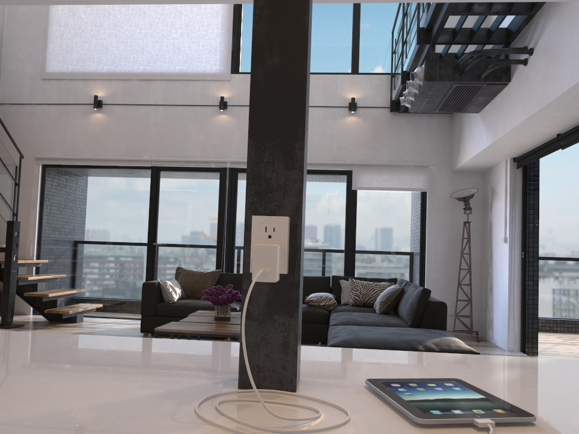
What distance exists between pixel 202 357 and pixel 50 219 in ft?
22.2

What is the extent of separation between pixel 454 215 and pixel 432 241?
1.41 feet

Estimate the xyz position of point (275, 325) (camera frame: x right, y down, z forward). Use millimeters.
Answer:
(-24, 184, 895)

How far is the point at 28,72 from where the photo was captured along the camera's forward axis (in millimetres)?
7272

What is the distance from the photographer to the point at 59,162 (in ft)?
23.4

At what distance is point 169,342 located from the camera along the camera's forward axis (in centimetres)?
132

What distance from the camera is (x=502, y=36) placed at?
14.8 ft

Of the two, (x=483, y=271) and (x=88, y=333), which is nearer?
(x=88, y=333)

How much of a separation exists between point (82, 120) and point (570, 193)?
4015 cm

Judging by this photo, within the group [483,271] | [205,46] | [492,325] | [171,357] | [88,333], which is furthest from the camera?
[205,46]

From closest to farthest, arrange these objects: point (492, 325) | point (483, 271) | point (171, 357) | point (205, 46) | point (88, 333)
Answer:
1. point (171, 357)
2. point (88, 333)
3. point (492, 325)
4. point (483, 271)
5. point (205, 46)

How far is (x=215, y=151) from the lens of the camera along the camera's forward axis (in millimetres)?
6969

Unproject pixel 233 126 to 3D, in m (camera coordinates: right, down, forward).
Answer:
(-0.75, -1.19, 6.97)

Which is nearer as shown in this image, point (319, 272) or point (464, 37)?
point (464, 37)

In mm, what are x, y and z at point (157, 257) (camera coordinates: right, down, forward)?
(-1760, 547, 7016)

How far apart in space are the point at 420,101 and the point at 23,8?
5.71 meters

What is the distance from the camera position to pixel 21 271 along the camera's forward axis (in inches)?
259

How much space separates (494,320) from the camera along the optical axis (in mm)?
5994

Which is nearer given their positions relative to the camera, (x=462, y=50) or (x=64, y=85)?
(x=462, y=50)

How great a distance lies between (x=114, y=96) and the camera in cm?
714

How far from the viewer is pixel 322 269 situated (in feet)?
22.4

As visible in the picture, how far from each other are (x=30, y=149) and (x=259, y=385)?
7.30m

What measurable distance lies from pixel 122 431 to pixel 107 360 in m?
0.45
